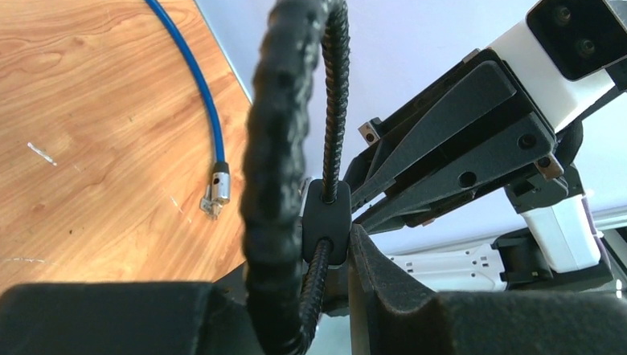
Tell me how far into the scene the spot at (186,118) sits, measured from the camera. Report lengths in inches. 19.1 in
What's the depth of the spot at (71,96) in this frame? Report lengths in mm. 344 mm
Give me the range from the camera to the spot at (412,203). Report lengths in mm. 175 mm
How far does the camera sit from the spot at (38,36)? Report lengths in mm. 331 mm
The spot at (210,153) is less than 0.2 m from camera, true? No
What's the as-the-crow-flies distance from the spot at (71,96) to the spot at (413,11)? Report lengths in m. 0.534 m
